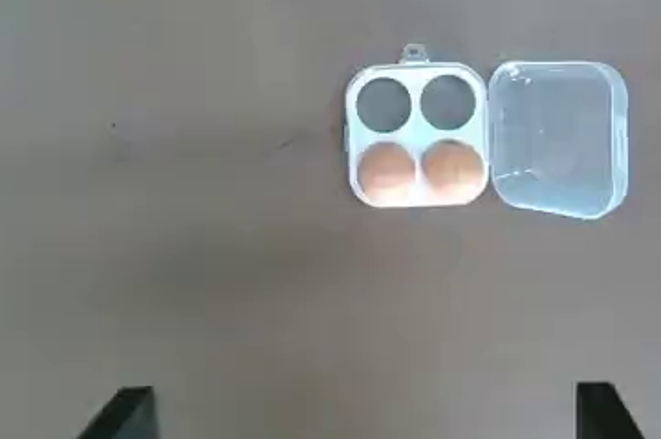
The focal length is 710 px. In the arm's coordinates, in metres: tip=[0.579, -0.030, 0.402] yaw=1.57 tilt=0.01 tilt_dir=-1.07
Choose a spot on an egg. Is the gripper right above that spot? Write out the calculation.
Egg: at (453, 165)
Going straight down, the gripper lands at: (406, 156)
Error right in the picture ≈ 0.034 m
Error up in the picture ≈ -0.006 m
Picture right, in the arm's axes = (cos(yaw), sin(yaw)) = (cos(1.57), sin(1.57)) = (0.001, 1.000)
Picture up, in the arm's axes = (-sin(yaw), cos(yaw)) = (-1.000, 0.001)
Move = error right · picture right + error up · picture up = 0.034 · (0.001, 1.000) + (-0.006) · (-1.000, 0.001) = (0.006, 0.034) m
Target = tip + move = (0.579, -0.030) + (0.006, 0.034) = (0.585, 0.004) m
Distance to move = √(0.006² + 0.034²) = 0.035 m
Lined up (within 0.02 m)? 0.035 ≥ 0.02, so no
